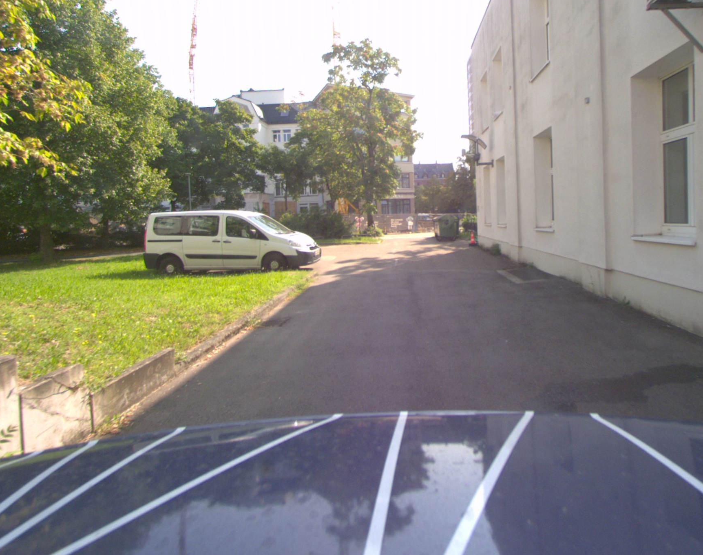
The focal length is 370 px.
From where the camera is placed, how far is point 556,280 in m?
7.03

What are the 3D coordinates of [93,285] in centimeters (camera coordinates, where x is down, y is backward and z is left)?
(9, -1012, 606)

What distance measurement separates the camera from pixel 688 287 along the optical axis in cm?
378

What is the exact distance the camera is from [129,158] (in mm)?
16206

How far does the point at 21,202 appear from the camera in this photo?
51.7ft

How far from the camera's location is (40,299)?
737 centimetres

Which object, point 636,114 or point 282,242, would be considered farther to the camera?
point 282,242

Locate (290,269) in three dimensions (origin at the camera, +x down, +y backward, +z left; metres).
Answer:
(-0.27, -10.64, 1.54)

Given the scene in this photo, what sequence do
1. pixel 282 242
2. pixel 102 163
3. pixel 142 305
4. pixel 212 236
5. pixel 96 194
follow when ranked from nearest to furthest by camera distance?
pixel 142 305
pixel 282 242
pixel 212 236
pixel 96 194
pixel 102 163

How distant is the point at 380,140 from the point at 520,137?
51.3ft

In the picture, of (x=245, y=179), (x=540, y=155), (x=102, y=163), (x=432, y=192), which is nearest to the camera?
(x=540, y=155)

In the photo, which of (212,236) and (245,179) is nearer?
(212,236)

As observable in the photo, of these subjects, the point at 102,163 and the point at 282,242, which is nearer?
the point at 282,242

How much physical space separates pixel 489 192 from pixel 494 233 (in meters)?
2.13

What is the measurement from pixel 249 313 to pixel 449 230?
48.1 ft

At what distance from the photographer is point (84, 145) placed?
16.0 meters

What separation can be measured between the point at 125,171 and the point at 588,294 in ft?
56.5

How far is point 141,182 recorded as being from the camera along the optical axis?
56.2 feet

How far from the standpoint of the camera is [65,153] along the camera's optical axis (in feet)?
47.7

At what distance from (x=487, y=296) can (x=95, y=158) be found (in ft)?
61.8

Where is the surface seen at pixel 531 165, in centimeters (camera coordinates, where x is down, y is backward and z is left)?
(-277, -841, -454)

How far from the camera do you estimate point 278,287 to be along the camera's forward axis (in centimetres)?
865

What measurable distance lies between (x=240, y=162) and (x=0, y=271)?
612 inches
